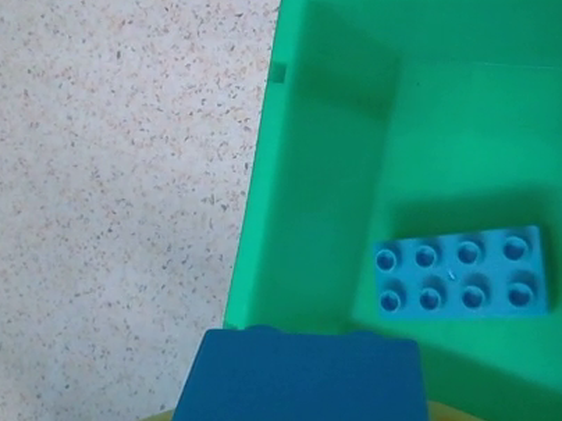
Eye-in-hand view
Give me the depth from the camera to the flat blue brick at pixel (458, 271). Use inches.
It's 7.9 inches away.
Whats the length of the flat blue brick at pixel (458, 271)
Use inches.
It's about 2.5 inches long.
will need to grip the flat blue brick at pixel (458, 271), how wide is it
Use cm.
I'd say 3.1 centimeters.
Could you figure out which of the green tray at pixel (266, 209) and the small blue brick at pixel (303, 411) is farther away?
The green tray is more distant.
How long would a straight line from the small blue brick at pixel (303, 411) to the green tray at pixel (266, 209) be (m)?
About 0.120 meters.
